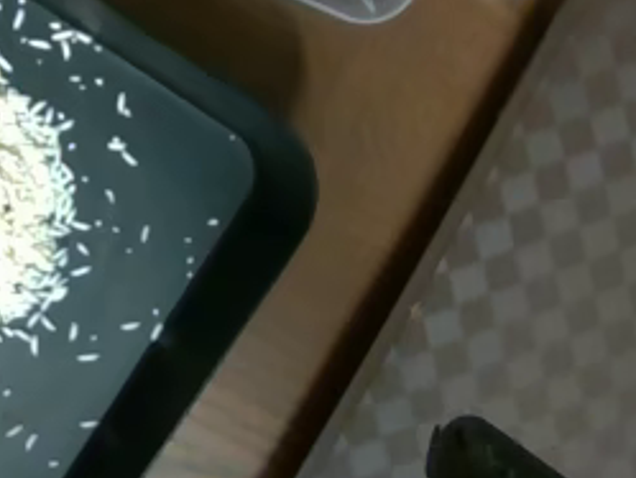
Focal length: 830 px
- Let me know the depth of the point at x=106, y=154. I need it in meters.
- 0.257 m
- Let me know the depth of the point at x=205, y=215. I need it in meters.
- 0.270 m
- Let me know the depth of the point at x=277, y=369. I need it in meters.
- 0.292 m
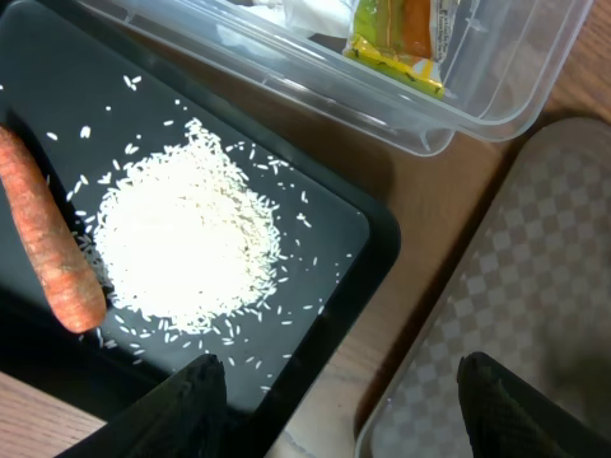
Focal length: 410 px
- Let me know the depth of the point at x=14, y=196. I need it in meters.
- 0.242 m
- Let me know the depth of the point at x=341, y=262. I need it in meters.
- 0.272 m
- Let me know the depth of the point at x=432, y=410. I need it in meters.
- 0.289 m
